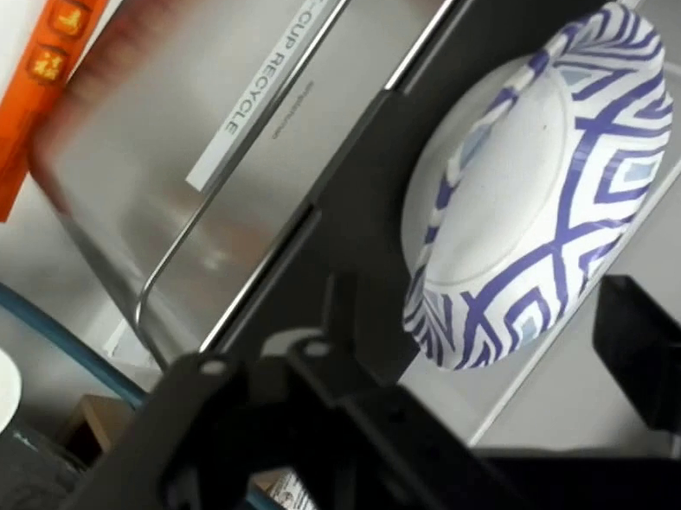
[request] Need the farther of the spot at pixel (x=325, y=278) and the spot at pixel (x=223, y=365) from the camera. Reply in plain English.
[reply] The spot at pixel (x=325, y=278) is more distant.
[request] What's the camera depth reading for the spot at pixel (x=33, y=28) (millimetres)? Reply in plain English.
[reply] The camera is 337 mm from the spot at pixel (x=33, y=28).
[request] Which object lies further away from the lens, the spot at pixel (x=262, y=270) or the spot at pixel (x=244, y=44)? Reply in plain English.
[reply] The spot at pixel (x=244, y=44) lies farther out.
